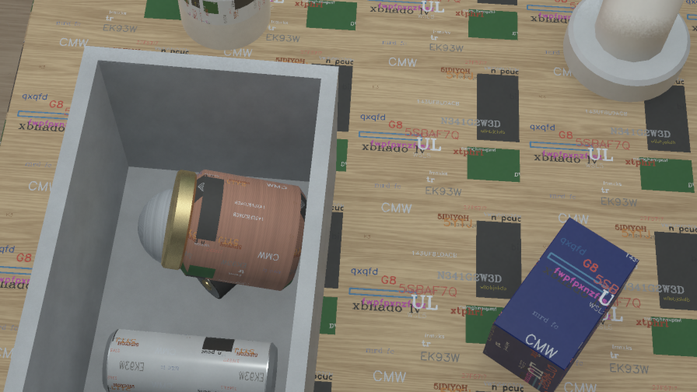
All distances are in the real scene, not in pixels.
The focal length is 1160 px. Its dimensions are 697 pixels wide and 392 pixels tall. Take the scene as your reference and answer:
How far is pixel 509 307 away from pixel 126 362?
0.305 metres

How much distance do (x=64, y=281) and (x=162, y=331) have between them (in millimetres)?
136

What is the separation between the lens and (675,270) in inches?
39.98

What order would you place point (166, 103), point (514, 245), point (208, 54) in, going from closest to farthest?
point (166, 103)
point (514, 245)
point (208, 54)

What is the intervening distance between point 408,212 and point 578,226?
0.158 meters

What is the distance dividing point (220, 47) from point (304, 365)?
42.6 cm

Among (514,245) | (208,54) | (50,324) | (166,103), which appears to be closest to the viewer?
(50,324)

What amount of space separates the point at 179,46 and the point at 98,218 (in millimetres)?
238

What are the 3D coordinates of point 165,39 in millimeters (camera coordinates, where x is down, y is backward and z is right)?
(-152, -1121, -177)

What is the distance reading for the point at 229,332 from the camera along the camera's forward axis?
3.200 feet

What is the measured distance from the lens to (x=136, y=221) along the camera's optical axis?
1023mm

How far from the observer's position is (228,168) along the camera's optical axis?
1037 mm

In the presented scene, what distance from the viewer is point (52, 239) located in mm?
828

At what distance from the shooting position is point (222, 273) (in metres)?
0.893

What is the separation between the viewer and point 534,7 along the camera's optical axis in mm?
1149

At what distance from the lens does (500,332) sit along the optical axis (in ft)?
3.019

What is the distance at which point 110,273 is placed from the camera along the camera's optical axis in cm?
99.9

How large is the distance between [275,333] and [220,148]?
0.551 feet

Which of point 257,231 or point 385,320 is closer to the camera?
point 257,231

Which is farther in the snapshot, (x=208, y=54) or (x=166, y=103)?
(x=208, y=54)

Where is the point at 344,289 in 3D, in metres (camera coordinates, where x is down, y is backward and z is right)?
(0.081, -1.000, -0.003)

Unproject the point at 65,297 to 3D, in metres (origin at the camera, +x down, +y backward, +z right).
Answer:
(0.076, -0.866, -0.212)
